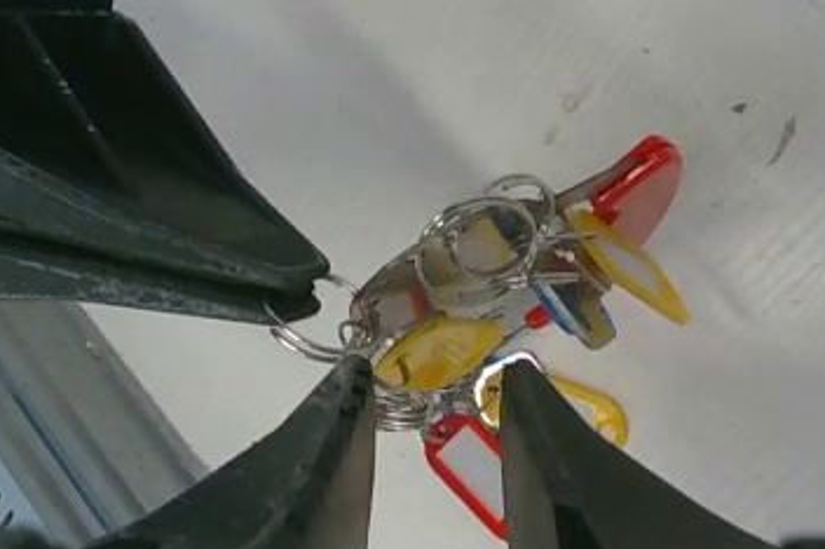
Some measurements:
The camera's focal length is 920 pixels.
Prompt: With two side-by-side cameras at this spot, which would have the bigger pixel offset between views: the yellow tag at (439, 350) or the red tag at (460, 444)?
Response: the yellow tag

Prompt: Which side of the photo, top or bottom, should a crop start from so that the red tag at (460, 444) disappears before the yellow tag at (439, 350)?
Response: bottom

